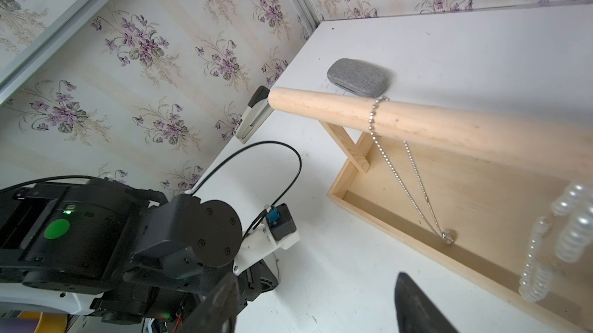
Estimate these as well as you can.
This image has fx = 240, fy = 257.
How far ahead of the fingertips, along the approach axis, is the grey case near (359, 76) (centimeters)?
about 43.6 cm
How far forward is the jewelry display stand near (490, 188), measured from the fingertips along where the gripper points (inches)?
about 7.3 in
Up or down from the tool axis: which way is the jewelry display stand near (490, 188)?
down
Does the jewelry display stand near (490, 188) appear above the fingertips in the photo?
yes
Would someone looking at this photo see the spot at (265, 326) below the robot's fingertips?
yes
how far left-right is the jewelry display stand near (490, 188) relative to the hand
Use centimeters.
right by 22.3 cm
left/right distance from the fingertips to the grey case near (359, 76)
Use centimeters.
right by 9.5 cm
